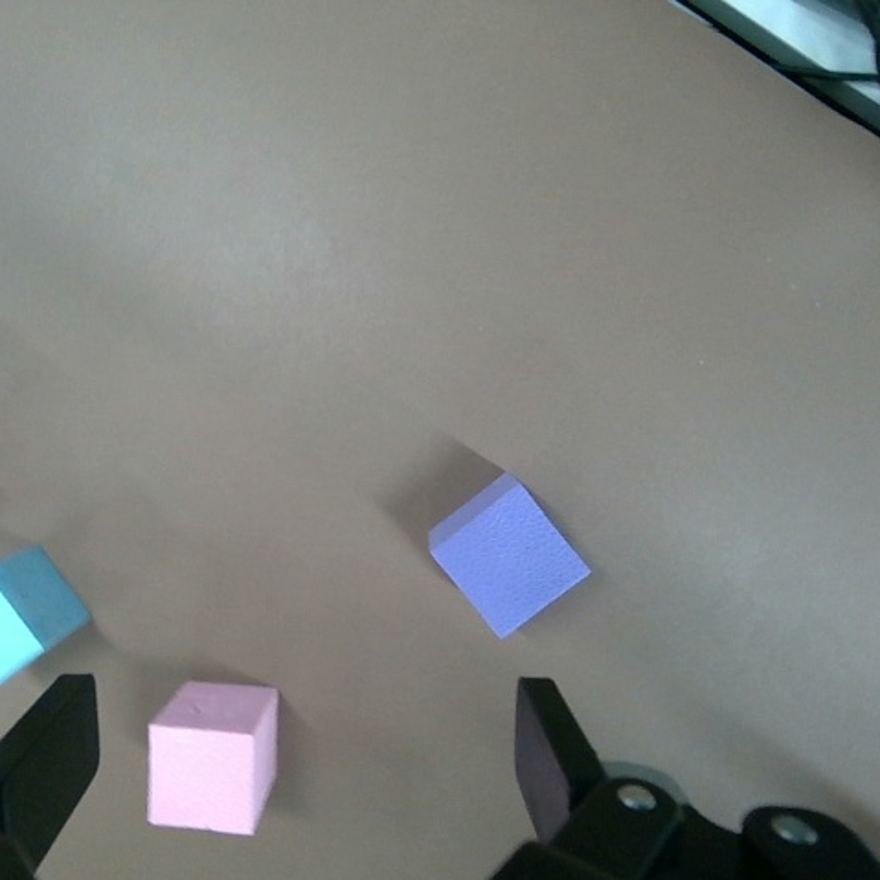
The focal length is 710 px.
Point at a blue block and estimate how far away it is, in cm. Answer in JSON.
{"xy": [498, 546], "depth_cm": 37.4}
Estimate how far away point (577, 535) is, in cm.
42.9
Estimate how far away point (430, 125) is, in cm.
41.8
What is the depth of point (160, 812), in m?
0.41
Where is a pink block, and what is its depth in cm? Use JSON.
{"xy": [212, 739], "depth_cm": 40.0}
